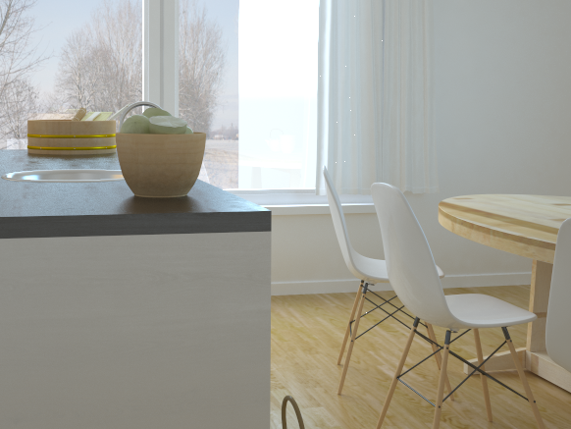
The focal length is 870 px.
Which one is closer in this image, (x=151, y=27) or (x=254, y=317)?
(x=254, y=317)

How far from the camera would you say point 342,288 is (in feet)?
17.9

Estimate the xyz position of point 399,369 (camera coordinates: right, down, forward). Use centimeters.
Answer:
(39, 54, 315)

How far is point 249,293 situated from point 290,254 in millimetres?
3657

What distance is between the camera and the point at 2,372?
1583mm

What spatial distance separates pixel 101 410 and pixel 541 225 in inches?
80.7

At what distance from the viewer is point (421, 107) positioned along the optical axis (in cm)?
542

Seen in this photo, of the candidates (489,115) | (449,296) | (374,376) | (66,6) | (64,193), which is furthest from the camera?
(489,115)

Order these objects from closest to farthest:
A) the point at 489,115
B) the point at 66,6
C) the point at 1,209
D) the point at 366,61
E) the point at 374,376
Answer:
the point at 1,209 < the point at 374,376 < the point at 66,6 < the point at 366,61 < the point at 489,115

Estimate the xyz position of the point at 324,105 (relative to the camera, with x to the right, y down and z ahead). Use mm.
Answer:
(233, -659, 5251)

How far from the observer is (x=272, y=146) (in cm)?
534

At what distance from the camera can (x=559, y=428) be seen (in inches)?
130

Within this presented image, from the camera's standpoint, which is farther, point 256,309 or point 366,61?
point 366,61

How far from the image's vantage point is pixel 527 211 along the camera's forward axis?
364 cm

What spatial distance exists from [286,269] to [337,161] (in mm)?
724

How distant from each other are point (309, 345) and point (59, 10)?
7.76ft

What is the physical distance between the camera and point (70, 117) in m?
4.96

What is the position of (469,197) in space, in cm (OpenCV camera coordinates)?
(85, -8, 414)

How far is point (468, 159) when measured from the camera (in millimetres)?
5622

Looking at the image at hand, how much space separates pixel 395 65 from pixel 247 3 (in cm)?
98

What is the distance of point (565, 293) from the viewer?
2.24 m

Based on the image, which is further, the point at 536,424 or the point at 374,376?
the point at 374,376

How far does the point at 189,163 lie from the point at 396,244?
1.17 meters
